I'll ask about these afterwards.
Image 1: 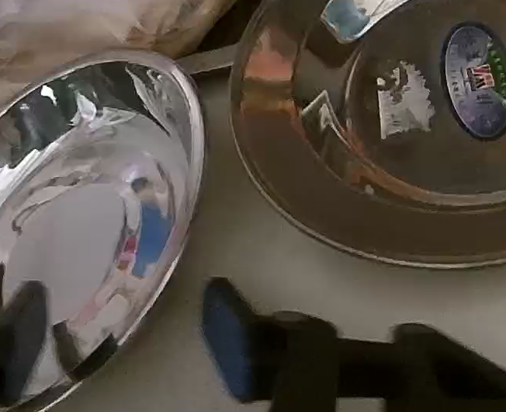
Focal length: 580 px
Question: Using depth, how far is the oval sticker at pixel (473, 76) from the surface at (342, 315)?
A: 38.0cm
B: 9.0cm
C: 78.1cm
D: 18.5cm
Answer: B

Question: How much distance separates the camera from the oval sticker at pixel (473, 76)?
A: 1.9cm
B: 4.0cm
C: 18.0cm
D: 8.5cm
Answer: C

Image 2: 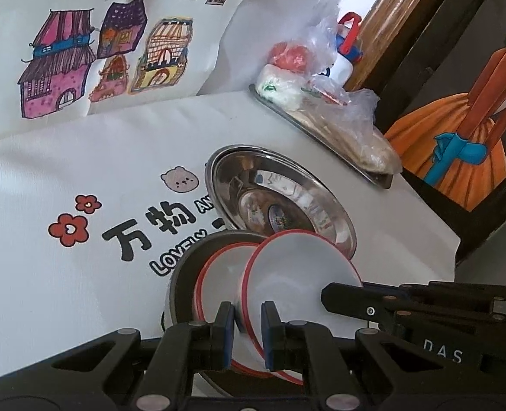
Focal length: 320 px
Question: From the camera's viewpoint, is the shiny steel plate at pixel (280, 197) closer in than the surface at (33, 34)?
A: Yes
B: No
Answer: B

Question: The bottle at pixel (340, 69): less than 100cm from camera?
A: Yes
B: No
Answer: A

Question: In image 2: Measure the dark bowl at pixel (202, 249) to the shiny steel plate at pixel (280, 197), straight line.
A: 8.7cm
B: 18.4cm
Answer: B

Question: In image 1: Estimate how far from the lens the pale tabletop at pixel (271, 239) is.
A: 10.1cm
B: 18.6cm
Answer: B

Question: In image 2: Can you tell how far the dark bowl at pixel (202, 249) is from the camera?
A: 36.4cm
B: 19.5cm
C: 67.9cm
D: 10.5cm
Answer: B

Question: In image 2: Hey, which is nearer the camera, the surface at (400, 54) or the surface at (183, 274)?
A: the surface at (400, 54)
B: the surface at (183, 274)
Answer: B

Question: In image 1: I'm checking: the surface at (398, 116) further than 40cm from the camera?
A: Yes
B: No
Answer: B

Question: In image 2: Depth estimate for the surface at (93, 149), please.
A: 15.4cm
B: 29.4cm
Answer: B

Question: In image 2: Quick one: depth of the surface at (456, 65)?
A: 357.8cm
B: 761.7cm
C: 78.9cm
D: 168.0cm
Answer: C

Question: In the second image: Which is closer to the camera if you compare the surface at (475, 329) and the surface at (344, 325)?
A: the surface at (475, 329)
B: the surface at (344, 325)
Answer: A

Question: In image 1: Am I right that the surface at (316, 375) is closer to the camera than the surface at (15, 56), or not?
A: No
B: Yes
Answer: B

